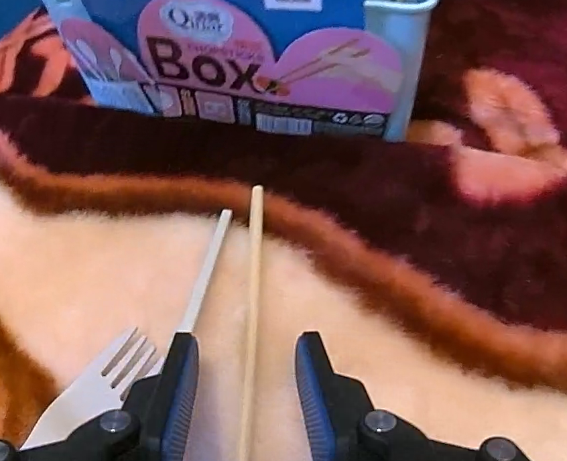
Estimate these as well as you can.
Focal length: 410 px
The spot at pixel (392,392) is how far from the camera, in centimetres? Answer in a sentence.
Along the camera's viewing axis, the spot at pixel (392,392) is 12.4 cm out.

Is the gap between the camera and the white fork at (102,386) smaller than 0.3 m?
yes

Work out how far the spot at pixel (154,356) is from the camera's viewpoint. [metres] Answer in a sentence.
Looking through the camera, the spot at pixel (154,356) is about 0.136 m away.

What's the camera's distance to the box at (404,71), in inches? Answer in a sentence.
The box at (404,71) lies at roughly 6.1 in from the camera.

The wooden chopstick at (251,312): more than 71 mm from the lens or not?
yes

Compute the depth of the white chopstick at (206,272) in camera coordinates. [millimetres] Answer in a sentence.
The white chopstick at (206,272) sits 151 mm from the camera.

